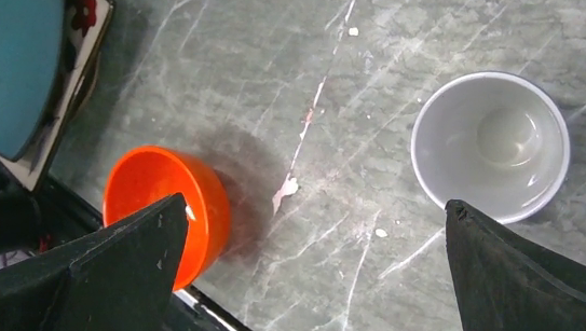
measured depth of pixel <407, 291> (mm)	321
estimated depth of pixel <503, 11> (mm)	270
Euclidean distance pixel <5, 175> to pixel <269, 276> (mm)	349
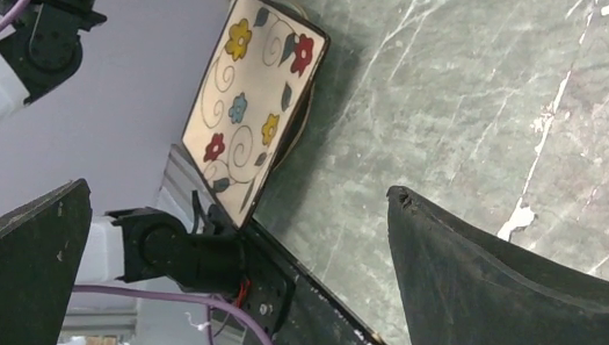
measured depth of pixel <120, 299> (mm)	816
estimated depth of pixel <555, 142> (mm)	305
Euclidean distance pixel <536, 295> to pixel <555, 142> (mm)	258
